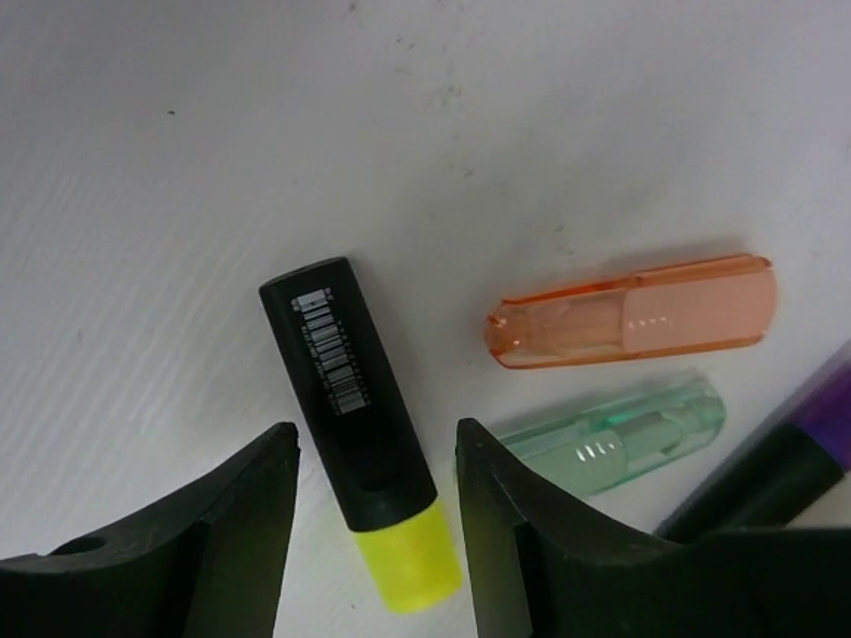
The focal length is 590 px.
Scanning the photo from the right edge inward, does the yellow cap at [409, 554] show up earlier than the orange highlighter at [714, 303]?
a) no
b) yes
a
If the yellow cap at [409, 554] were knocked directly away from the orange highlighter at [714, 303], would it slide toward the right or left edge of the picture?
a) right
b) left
b
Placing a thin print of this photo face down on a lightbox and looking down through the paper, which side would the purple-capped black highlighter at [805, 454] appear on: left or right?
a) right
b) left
b
